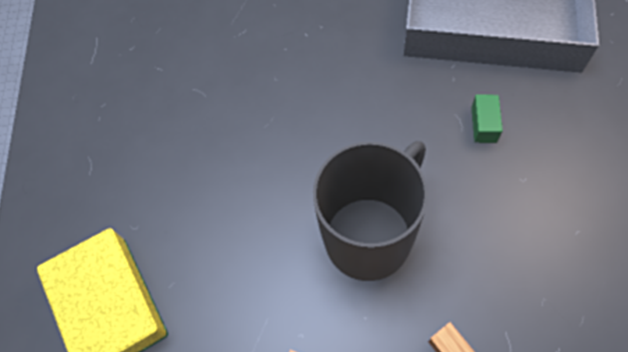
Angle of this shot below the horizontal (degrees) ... 64
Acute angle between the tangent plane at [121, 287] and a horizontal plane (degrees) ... 0
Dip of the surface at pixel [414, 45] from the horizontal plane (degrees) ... 90
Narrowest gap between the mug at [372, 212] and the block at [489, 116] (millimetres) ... 79
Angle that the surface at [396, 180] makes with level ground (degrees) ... 89
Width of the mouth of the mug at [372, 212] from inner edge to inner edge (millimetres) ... 84
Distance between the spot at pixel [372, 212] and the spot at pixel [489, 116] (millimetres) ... 154
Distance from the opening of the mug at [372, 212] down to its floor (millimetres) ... 109
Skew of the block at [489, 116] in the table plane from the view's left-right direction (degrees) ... 87
